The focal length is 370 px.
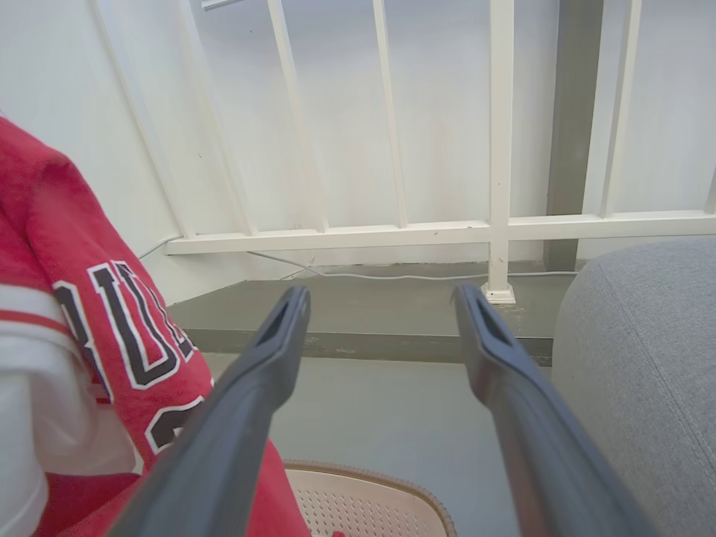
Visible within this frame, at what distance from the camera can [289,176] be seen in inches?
42.64

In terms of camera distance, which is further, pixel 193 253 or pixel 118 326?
pixel 193 253

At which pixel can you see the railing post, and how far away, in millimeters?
[499, 149], 676 millimeters

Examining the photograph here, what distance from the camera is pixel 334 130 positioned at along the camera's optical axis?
98.6 centimetres

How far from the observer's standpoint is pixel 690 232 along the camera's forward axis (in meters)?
0.648

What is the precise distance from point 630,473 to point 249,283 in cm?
101.4

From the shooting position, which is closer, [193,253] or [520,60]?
[520,60]

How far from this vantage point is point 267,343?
0.086 meters

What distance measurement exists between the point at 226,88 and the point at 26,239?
3.320ft

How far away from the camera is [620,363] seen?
0.333 m

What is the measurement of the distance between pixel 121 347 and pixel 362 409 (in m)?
0.637

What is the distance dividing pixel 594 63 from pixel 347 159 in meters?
0.605

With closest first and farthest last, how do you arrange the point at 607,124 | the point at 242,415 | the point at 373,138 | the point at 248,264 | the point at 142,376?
the point at 242,415 → the point at 142,376 → the point at 607,124 → the point at 373,138 → the point at 248,264

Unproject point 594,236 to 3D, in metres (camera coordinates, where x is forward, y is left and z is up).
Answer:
(0.701, -0.467, 0.064)

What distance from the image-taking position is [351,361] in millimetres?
834

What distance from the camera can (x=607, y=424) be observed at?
0.325 m

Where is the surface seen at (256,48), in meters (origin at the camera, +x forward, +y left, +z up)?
(0.931, 0.259, 0.563)

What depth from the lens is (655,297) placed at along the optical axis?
35.2 cm
